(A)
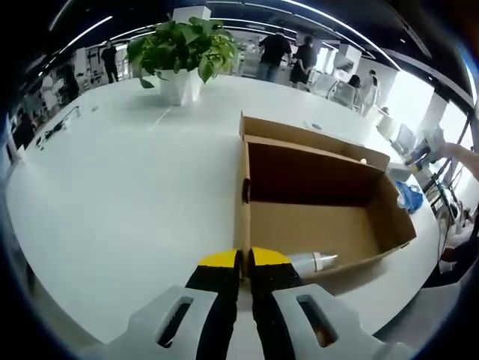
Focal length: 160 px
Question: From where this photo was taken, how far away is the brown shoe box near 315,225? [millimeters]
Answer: 227 millimeters.

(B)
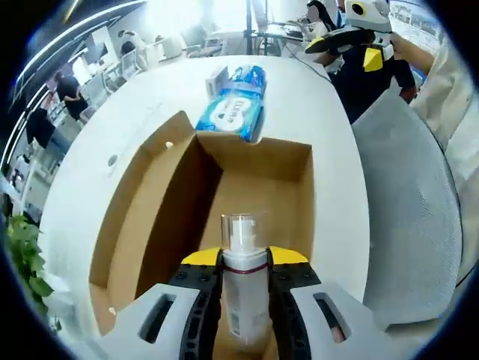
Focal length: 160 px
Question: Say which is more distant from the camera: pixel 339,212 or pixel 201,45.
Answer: Pixel 201,45.

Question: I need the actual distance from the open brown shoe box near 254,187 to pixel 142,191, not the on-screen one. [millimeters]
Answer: 192 millimeters.

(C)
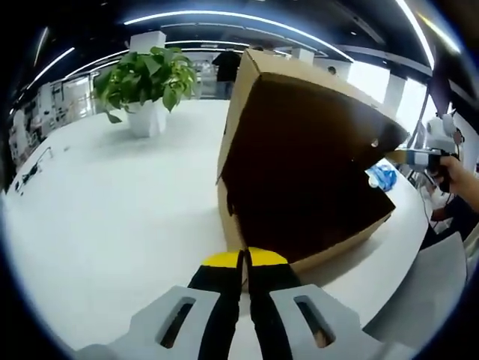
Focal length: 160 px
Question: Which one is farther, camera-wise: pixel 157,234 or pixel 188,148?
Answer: Pixel 188,148.

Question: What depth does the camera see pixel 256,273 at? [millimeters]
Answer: 77 millimeters.

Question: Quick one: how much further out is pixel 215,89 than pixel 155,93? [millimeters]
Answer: 2067 millimeters.

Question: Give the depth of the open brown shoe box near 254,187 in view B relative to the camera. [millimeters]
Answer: 251 millimeters.

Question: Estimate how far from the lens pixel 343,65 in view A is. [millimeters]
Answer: 2321 millimeters.

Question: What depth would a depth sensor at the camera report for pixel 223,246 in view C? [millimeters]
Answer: 213 millimeters.

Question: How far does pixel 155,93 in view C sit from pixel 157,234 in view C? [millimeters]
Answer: 380 millimeters.

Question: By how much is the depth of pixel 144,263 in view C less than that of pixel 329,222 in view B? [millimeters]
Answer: 52 millimeters.

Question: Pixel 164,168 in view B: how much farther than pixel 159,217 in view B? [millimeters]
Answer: 54 millimeters.

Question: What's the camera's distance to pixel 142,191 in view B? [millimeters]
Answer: 229 millimeters.

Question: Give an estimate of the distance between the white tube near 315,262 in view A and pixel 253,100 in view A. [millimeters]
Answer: 568 millimeters.

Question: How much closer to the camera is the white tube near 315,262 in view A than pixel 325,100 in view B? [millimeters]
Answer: 221 millimeters.

